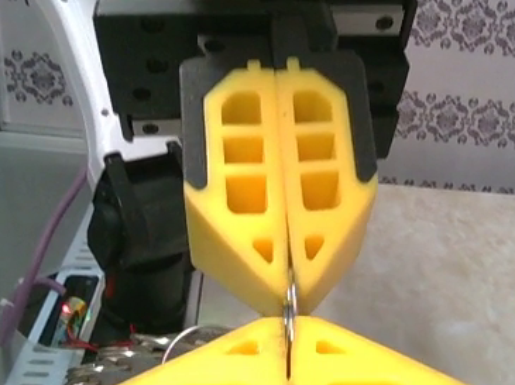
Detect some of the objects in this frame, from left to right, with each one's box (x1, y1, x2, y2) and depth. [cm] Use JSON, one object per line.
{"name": "yellow toy block", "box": [185, 63, 288, 316], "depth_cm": 13.3}
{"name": "yellow toy block", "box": [275, 59, 377, 314], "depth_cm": 14.8}

